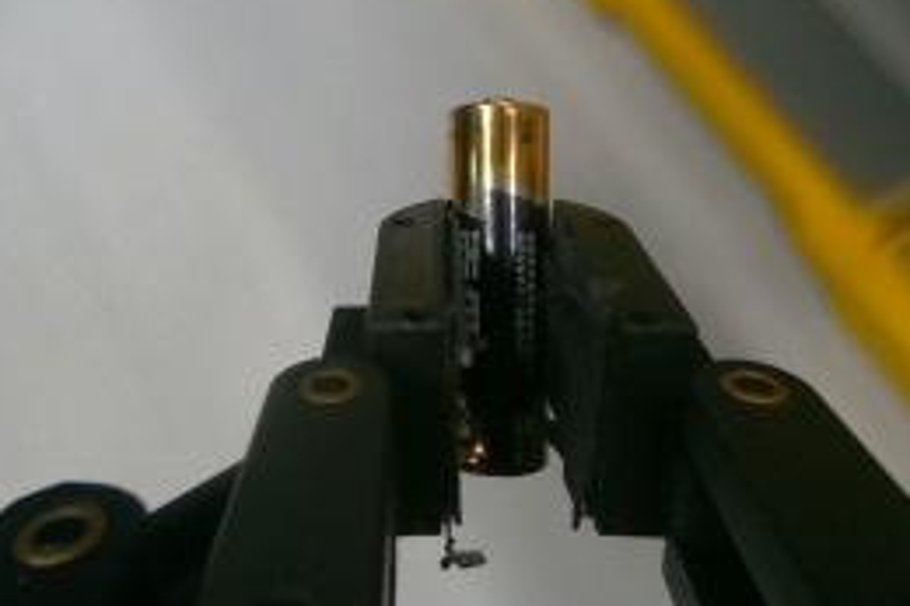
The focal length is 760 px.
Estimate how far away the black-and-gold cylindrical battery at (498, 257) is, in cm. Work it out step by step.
Physical size ≈ 4.8 cm
Edges: (498, 99), (498, 474)
Size in the image = 474 - 99 = 375 px
Depth = focal length · physical size / size in the image = 760 · 4.8 / 375 = 9.7 cm
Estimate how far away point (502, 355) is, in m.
0.096
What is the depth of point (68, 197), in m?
0.245
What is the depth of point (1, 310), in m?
0.236
